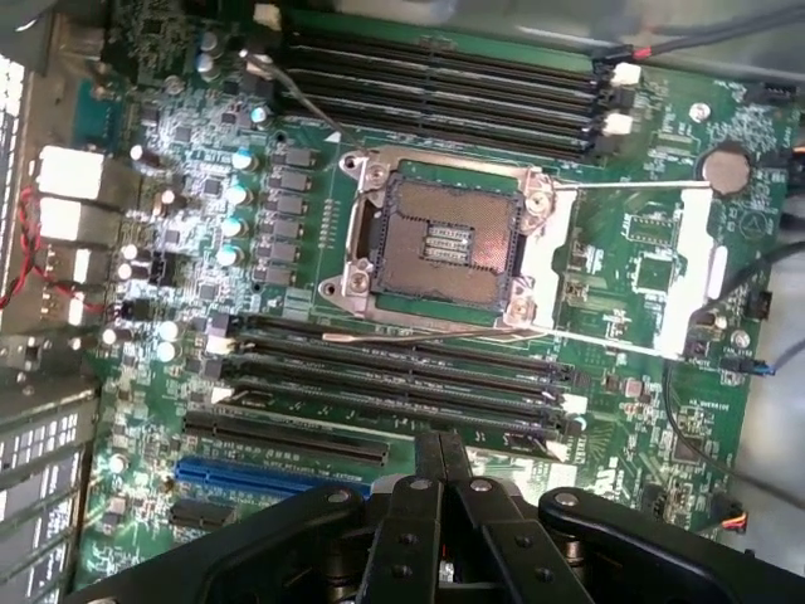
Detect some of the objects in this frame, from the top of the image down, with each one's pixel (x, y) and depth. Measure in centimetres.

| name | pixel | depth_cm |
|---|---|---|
| black memory slot | [312, 39] | 20.9 |
| black memory slot | [370, 69] | 21.0 |
| silver capacitor | [208, 69] | 20.6 |
| black expansion slot | [433, 89] | 20.9 |
| black memory slot | [491, 115] | 20.9 |
| black memory slot | [377, 118] | 21.0 |
| red wire | [27, 195] | 18.2 |
| green motherboard | [277, 257] | 20.9 |
| black cable | [745, 274] | 20.7 |
| black memory slot | [349, 356] | 21.1 |
| black cable | [668, 368] | 20.1 |
| black memory slot | [264, 368] | 21.1 |
| black memory slot | [562, 373] | 20.3 |
| black memory slot | [254, 393] | 20.4 |
| black memory slot | [244, 430] | 20.9 |
| blue expansion slot | [198, 471] | 20.8 |
| black expansion slot | [191, 514] | 21.1 |

